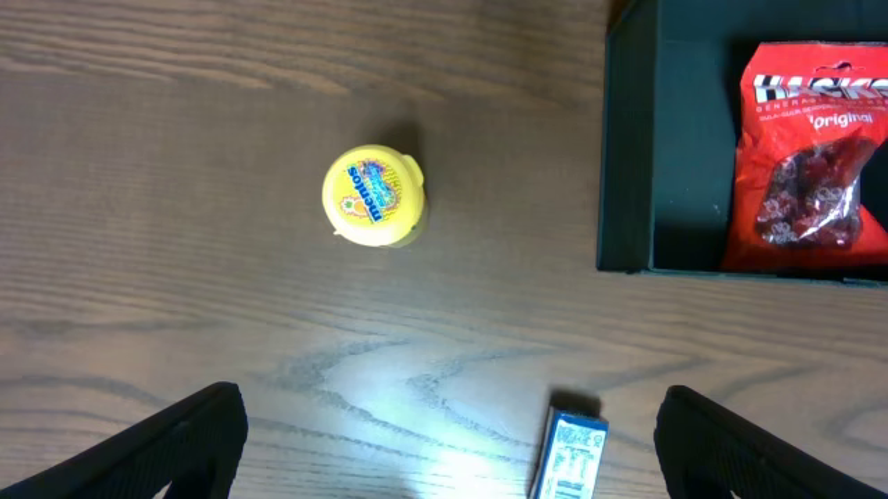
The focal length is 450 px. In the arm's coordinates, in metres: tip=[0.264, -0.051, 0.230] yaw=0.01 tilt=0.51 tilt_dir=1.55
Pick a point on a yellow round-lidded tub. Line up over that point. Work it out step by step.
Yellow round-lidded tub: pixel (375, 196)
Spot straight below the gripper: (439, 313)
Gap right in the picture ~ -0.036 m
Gap up in the picture ~ 0.071 m
Picture right, in the arm's axes = (cos(yaw), sin(yaw)) = (cos(0.01), sin(0.01)) = (1.000, 0.010)
Picture up, in the arm's axes = (-sin(yaw), cos(yaw)) = (-0.010, 1.000)
Move = gap right * picture right + gap up * picture up = -0.036 * (1.000, 0.010) + 0.071 * (-0.010, 1.000) = (-0.037, 0.071) m
New position = tip + move = (0.264, -0.051) + (-0.037, 0.071) = (0.227, 0.020) m
Distance to move = sqrt((-0.037)**2 + 0.071**2) = 0.080 m
Lined up before moving (within 0.02 m)? 0.080 >= 0.02, so no
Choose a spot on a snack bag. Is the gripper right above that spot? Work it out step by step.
Snack bag: pixel (812, 83)
Spot straight below the gripper: (439, 313)
Gap right in the picture ~ 0.246 m
Gap up in the picture ~ 0.158 m
Picture right, in the arm's axes = (cos(yaw), sin(yaw)) = (cos(0.01), sin(0.01)) = (1.000, 0.010)
Picture up, in the arm's axes = (-sin(yaw), cos(yaw)) = (-0.010, 1.000)
Move = gap right * picture right + gap up * picture up = 0.246 * (1.000, 0.010) + 0.158 * (-0.010, 1.000) = (0.244, 0.160) m
New position = tip + move = (0.264, -0.051) + (0.244, 0.160) = (0.508, 0.109) m
Distance to move = sqrt(0.244**2 + 0.160**2) = 0.292 m
Lined up (within 0.02 m)? 0.292 >= 0.02, so no
